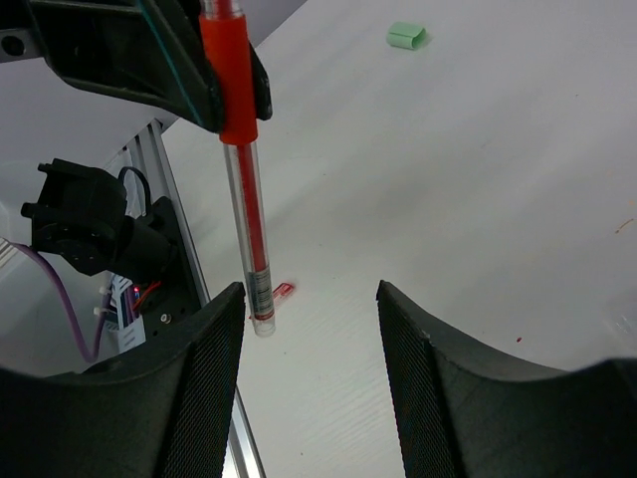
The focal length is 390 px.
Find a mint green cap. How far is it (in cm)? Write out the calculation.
Position in the image: (403, 35)
Edges: (388, 31), (424, 40)
Size in pixels = sqrt((424 - 388)**2 + (40 - 31)**2) = 37 px
Physical size ~ 4.0 cm
Distance from the camera = focal length * physical size / size in pixels = 390 * 4.0 / 37 = 42.2 cm
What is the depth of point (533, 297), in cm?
25.1
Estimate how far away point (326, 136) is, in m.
0.420
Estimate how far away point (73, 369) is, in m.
0.468
